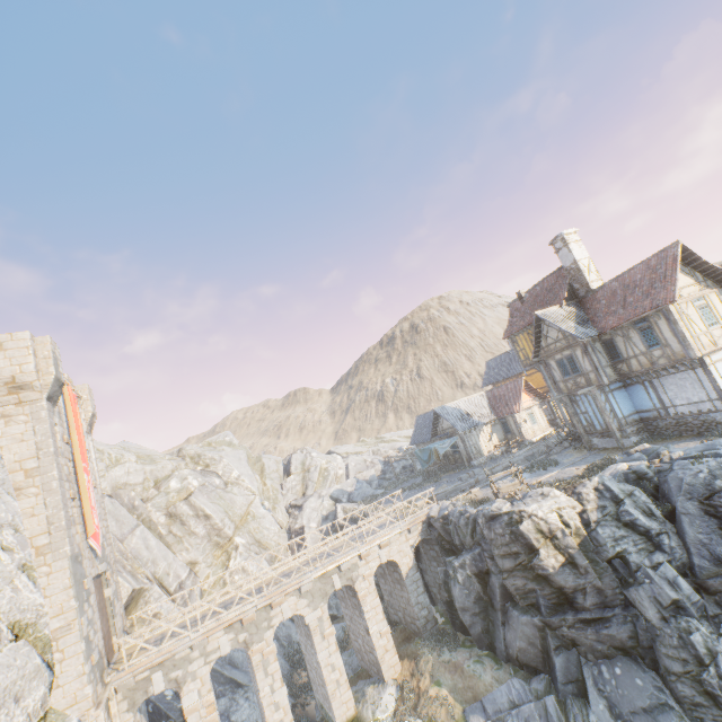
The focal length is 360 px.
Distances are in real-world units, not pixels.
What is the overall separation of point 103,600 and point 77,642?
5.43 meters

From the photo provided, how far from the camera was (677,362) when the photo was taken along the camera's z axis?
1923 centimetres

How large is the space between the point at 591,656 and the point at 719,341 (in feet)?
54.7

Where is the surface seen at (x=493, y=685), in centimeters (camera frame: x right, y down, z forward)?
(614, 1502, 1672)

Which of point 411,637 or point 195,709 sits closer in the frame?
point 195,709

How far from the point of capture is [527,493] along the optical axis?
18406 millimetres

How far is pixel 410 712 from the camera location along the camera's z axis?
17438 mm

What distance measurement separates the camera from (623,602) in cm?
1484

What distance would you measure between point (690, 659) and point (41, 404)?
26.8m

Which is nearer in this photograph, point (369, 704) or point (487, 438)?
point (369, 704)

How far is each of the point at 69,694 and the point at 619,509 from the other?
22539mm

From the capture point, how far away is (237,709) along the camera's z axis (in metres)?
20.5

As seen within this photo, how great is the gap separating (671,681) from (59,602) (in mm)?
22572

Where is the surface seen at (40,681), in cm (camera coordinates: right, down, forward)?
(-681, 681, 766)

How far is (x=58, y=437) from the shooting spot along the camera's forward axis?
639 inches

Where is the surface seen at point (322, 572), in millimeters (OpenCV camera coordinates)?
(-2114, 11490, 19609)

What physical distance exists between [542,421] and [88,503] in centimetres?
3759

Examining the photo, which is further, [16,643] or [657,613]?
[657,613]

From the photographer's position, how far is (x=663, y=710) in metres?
12.8

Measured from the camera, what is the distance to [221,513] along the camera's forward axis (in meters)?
33.7

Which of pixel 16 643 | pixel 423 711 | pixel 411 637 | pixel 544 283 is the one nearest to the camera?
pixel 16 643

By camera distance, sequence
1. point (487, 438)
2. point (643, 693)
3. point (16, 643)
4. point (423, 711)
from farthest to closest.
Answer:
point (487, 438) > point (423, 711) > point (643, 693) > point (16, 643)

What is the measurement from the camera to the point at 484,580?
19.0 meters
